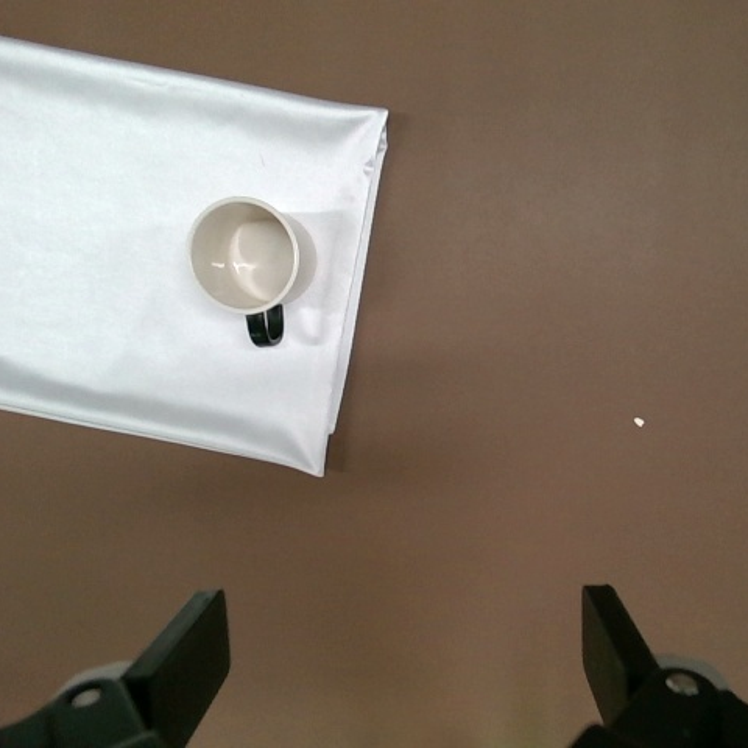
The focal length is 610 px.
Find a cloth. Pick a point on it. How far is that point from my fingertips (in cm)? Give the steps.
Where the fingertips would meet: at (406, 596), depth ~ 16.4 cm
Cloth: at (86, 234), depth ~ 57.6 cm
Forward = object depth - fingertip depth = 57.6 - 16.4 = 41.2 cm
Right of the fingertips ~ -33.6 cm
Down from the fingertips ~ -19.6 cm
Total distance = sqrt(forward**2 + right**2 + down**2) = sqrt(41.2**2 + (-33.6)**2 + (-19.6)**2) = 56.7 cm
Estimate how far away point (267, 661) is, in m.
0.636
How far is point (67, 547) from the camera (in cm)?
62.2
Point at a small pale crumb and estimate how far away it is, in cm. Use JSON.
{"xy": [641, 423], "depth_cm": 59.0}
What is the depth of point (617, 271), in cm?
57.0
